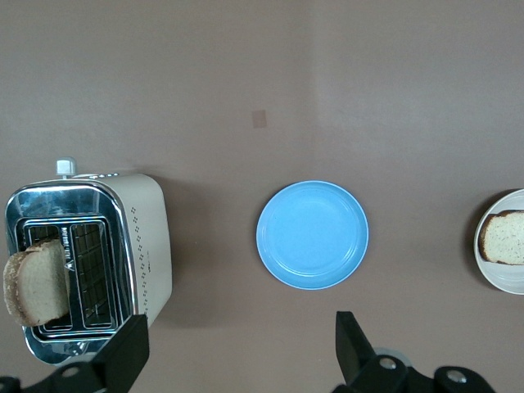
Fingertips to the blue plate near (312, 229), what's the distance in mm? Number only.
422
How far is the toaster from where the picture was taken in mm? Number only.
392
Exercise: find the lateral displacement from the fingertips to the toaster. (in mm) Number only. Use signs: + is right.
-184
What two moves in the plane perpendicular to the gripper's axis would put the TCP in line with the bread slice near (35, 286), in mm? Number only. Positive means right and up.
[-266, -61]
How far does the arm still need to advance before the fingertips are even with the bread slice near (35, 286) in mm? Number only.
209
